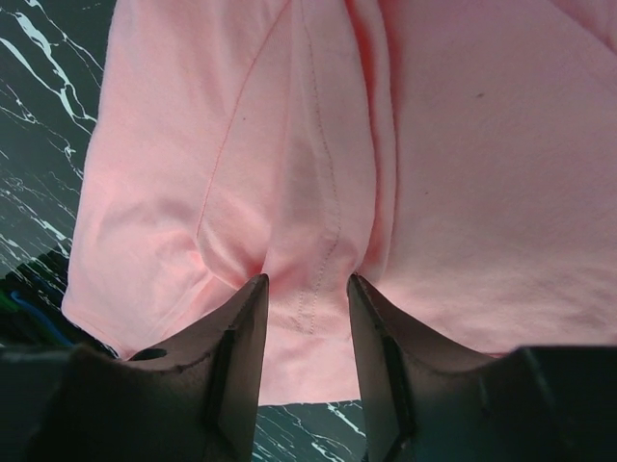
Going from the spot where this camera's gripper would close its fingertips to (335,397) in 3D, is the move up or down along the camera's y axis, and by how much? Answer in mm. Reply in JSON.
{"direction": "down", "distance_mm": 87}

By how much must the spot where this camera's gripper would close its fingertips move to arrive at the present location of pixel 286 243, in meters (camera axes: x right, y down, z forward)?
(-0.009, -0.016, 0.011)

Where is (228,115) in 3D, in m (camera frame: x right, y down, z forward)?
(-0.031, -0.044, 0.139)

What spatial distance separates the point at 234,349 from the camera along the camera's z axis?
8.6cm

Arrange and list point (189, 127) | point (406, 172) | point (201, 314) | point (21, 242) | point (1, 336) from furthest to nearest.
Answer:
point (1, 336)
point (21, 242)
point (201, 314)
point (189, 127)
point (406, 172)

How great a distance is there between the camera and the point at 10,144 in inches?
10.82

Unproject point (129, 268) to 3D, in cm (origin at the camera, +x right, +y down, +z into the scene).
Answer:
(-14.3, 2.6, 29.5)

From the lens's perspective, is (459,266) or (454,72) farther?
(459,266)

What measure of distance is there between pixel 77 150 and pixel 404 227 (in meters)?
0.209

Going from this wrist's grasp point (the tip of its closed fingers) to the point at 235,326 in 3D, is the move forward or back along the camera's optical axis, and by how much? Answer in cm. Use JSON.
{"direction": "back", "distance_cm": 5.6}

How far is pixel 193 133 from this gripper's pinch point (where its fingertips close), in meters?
0.077

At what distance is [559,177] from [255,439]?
481mm

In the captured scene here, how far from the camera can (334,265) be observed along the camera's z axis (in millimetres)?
151

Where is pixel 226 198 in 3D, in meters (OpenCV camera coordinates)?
(-0.038, -0.016, 0.168)

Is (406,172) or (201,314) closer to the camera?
(406,172)

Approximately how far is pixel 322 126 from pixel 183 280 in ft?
0.584

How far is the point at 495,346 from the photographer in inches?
5.52

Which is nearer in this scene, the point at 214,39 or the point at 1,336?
the point at 214,39

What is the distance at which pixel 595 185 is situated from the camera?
0.310 feet

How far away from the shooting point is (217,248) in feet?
0.621

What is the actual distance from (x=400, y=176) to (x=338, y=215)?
0.027m

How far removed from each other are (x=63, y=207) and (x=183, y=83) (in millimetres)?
228

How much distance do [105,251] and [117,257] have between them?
0.012 m

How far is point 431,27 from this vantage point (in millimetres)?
90

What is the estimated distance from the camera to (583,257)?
4.17 inches

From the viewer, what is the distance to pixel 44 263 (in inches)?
17.24

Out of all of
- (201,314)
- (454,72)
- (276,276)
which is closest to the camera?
(454,72)
